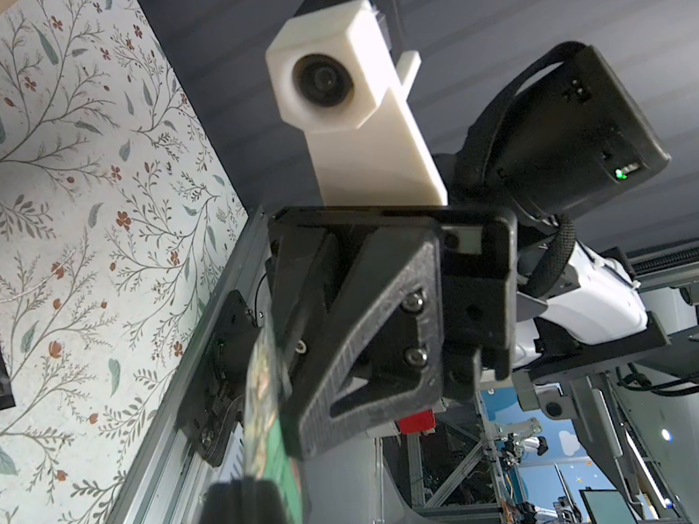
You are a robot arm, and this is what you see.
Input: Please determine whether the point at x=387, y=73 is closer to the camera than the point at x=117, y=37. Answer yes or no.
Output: Yes
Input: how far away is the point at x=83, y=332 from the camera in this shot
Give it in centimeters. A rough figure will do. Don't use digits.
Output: Thirty-two centimetres
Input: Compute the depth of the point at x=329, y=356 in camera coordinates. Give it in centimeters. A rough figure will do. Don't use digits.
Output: Fifteen centimetres
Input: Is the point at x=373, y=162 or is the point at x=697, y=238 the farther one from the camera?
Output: The point at x=697, y=238
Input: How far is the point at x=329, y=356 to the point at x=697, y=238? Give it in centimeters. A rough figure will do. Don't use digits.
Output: Seventy-seven centimetres
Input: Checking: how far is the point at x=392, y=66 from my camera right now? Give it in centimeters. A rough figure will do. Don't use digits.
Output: Sixteen centimetres
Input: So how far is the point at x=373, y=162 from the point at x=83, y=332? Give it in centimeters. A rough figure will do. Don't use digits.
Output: Twenty-six centimetres
